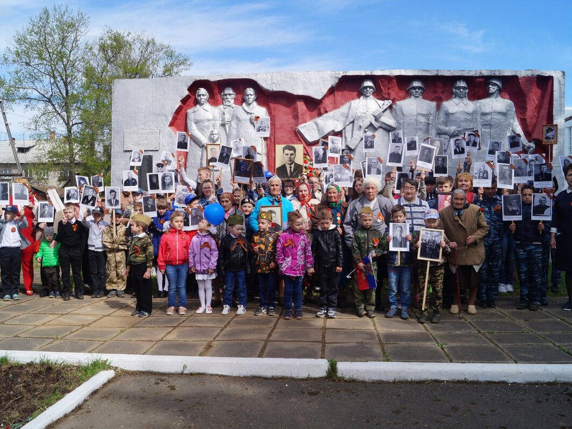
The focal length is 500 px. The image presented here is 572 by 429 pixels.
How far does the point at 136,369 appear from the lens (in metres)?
5.11

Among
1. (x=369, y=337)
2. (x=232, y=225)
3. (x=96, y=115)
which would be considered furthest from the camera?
(x=96, y=115)

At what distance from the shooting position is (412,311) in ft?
23.9

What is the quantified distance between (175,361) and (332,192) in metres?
3.52

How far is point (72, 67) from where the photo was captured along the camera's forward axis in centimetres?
2862

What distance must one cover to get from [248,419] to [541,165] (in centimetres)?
666

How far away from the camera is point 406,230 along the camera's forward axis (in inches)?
270

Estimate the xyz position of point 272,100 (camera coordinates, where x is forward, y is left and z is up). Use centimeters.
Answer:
(1116, 31, 254)

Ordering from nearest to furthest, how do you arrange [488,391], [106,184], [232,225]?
1. [488,391]
2. [232,225]
3. [106,184]

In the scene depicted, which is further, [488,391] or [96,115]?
[96,115]

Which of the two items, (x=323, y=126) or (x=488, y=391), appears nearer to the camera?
(x=488, y=391)

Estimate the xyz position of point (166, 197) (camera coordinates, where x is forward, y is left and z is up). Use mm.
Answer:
(9356, 2227, 311)

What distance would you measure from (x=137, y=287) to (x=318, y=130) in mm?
5468

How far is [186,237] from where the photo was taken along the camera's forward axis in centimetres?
750

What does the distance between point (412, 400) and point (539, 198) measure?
14.7 ft

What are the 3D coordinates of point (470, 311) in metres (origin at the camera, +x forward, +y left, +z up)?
(7.08, -2.58, -1.36)

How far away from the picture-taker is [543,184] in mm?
8216

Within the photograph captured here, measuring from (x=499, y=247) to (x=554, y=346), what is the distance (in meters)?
2.24

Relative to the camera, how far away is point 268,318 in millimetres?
6951

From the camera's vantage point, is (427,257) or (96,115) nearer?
(427,257)

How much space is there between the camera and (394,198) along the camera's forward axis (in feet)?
30.1

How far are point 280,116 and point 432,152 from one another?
345cm

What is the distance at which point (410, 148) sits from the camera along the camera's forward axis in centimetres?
987
